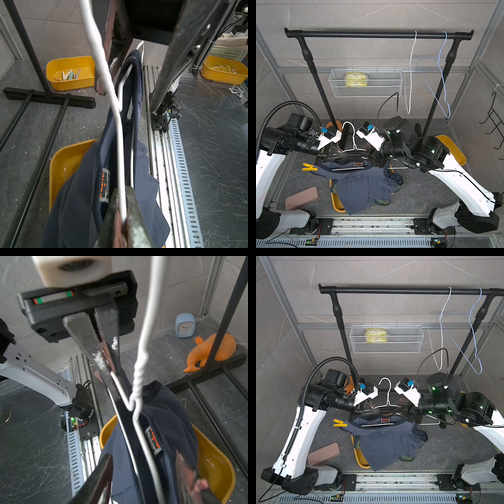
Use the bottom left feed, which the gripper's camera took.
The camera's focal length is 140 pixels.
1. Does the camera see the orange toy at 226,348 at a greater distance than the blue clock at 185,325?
no
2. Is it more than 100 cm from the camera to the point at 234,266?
no
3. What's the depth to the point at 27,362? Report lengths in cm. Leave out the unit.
34.6
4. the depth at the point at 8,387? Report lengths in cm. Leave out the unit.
75.0
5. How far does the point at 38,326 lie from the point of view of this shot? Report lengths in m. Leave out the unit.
0.128
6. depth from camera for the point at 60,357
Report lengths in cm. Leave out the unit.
75.0
